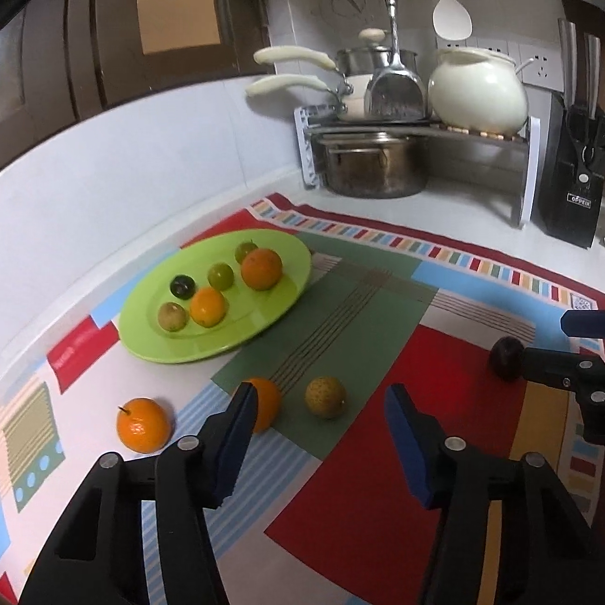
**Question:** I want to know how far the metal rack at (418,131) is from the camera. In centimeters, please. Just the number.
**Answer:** 32.6

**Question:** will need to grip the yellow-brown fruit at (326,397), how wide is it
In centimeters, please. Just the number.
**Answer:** 2.4

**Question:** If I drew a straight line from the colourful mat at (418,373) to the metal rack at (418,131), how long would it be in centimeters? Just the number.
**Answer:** 33.8

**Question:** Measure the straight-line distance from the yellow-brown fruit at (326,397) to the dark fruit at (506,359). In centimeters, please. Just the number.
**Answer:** 12.1

